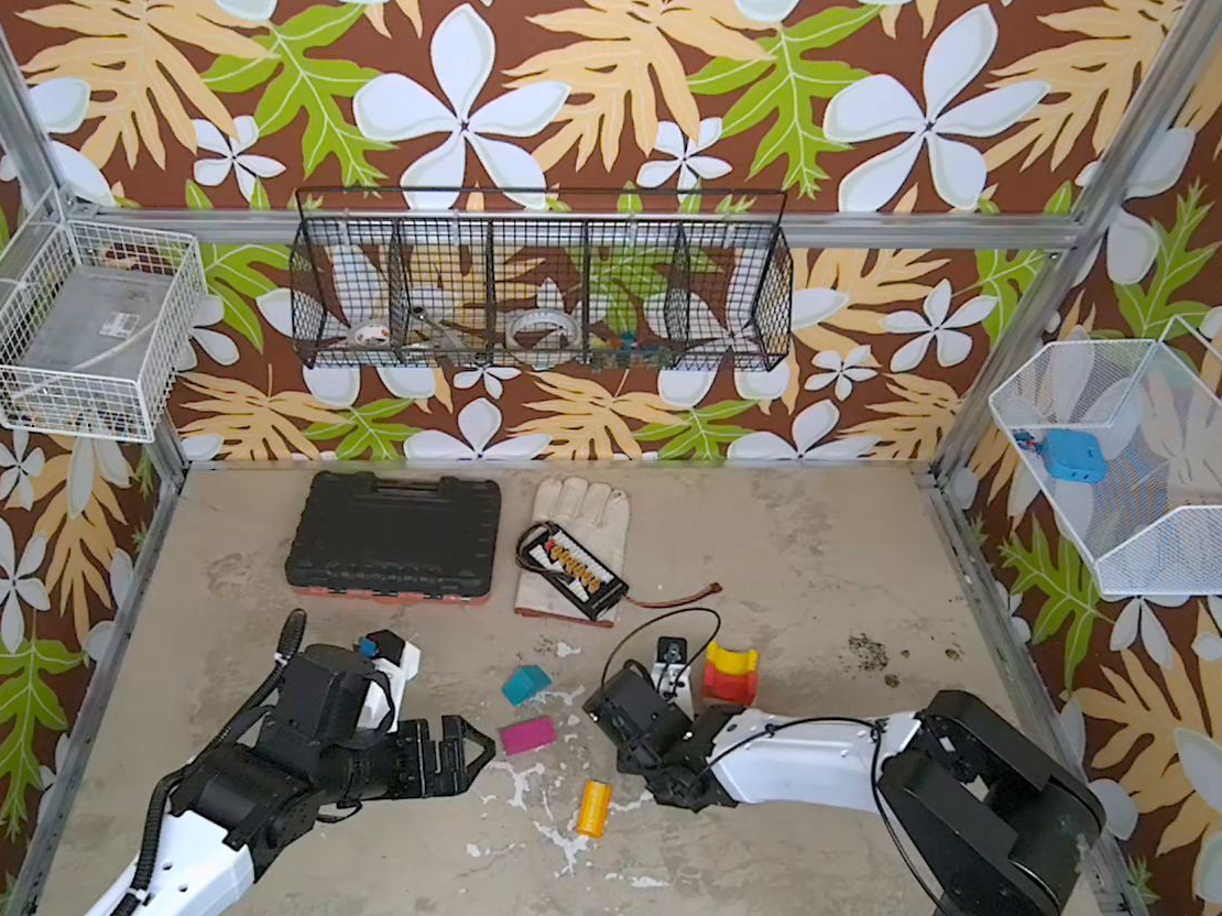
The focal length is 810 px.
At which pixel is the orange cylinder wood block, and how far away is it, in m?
(591, 814), 0.882 m
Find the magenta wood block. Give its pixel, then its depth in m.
(536, 733), 0.962 m
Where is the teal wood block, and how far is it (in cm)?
(520, 687), 97.7 cm
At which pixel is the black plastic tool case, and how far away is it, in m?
(357, 534), 1.094 m
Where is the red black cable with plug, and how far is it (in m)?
(716, 587), 1.084 m
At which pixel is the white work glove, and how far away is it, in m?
(595, 513), 1.153 m
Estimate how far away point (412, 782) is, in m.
0.679
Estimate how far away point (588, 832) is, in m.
0.874
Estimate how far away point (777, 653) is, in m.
1.027
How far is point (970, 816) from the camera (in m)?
0.481
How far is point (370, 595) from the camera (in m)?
1.042
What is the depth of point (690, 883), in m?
0.851
